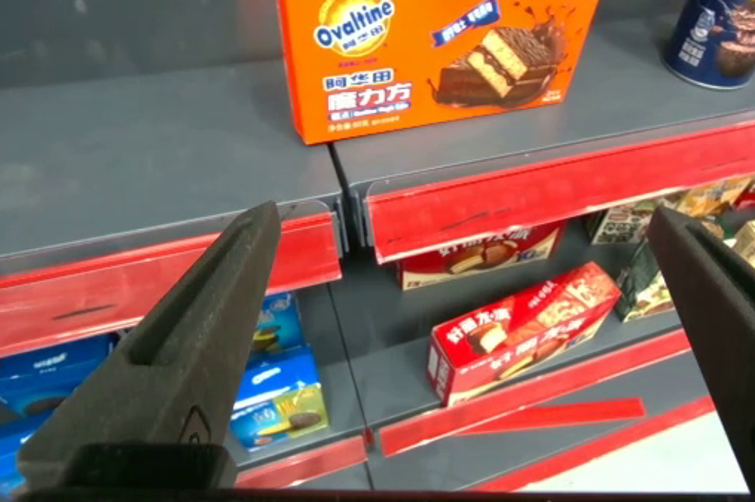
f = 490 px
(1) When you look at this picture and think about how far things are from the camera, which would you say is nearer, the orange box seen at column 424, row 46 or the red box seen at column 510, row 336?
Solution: orange box
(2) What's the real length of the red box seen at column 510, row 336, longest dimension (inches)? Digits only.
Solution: 9.7
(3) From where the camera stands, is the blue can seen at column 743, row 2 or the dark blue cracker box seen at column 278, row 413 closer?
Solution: blue can
